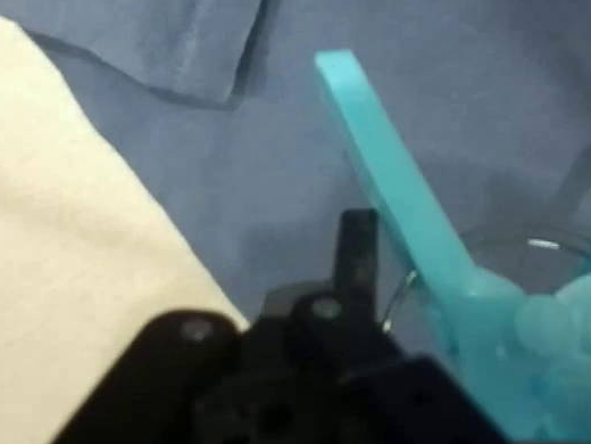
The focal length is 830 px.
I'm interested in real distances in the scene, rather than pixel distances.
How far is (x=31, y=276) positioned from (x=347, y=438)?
0.232 m

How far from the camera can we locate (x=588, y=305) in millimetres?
139

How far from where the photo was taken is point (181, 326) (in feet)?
0.389

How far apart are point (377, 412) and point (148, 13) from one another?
0.170 metres

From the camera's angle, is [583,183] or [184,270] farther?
[184,270]

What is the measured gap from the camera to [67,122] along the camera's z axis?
0.930ft

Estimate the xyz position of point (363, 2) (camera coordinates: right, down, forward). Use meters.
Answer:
(0.020, -0.066, 0.246)

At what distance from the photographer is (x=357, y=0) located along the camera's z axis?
24.6 centimetres

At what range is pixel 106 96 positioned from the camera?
10.79 inches

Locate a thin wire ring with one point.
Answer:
(541, 244)

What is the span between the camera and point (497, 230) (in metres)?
0.272

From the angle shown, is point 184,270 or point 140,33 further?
point 184,270

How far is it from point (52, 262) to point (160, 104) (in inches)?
3.07

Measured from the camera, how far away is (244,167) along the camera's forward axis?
10.89 inches

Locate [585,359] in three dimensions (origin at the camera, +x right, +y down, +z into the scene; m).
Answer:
(0.048, 0.022, 0.136)

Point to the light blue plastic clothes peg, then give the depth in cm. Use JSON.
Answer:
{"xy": [538, 338], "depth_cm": 13.7}

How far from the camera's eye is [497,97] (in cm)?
25.2

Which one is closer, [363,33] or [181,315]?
[181,315]

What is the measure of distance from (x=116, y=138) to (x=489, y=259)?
0.131 meters
